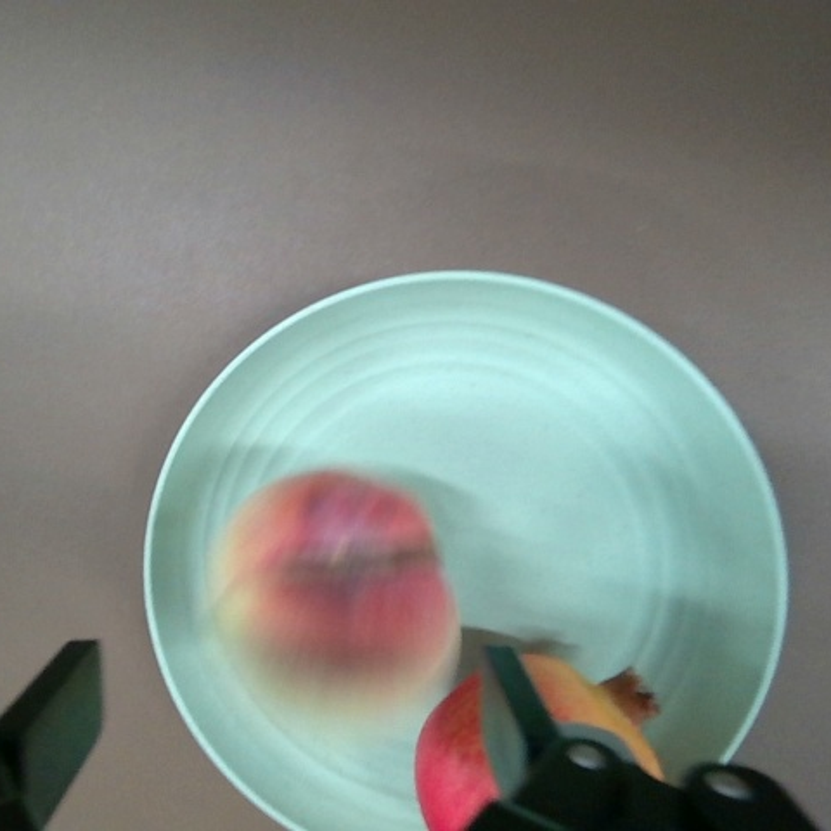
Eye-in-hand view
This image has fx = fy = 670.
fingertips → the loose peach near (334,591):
8 centimetres
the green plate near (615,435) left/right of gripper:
Right
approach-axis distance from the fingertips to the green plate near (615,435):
9 centimetres
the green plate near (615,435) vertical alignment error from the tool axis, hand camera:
Up by 4 centimetres
